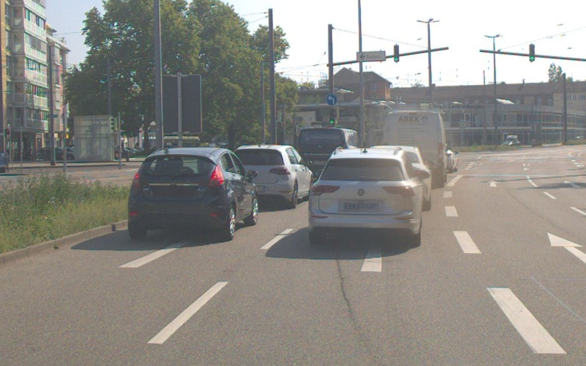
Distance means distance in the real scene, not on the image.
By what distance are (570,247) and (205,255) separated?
5.48 meters

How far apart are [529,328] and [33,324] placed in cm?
417

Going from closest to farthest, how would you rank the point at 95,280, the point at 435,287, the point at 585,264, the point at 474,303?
the point at 474,303 → the point at 435,287 → the point at 95,280 → the point at 585,264

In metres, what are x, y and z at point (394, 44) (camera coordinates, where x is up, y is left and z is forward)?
(6.80, -5.24, 43.19)

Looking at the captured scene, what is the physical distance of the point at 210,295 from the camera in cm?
870

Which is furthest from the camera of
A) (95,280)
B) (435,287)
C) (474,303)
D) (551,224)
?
(551,224)

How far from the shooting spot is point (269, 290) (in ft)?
29.3

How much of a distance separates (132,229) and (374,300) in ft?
20.1

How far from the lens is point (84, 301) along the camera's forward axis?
8.25 meters

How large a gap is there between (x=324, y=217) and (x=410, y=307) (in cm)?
432

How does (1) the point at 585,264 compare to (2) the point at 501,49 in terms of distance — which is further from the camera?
(2) the point at 501,49

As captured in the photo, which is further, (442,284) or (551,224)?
(551,224)

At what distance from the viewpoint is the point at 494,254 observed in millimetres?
12115

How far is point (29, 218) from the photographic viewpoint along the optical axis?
13376mm

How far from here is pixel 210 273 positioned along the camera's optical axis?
10.2m

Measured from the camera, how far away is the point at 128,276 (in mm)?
9923

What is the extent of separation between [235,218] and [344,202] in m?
2.46

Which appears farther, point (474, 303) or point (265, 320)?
point (474, 303)

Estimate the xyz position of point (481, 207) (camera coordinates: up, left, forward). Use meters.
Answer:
(-0.55, -4.55, 20.37)

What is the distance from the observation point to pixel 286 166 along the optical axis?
19.6 m

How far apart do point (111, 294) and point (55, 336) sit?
1.94 m

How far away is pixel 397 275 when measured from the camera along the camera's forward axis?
33.0ft

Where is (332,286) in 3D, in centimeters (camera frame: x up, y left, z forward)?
(-107, -43, 920)
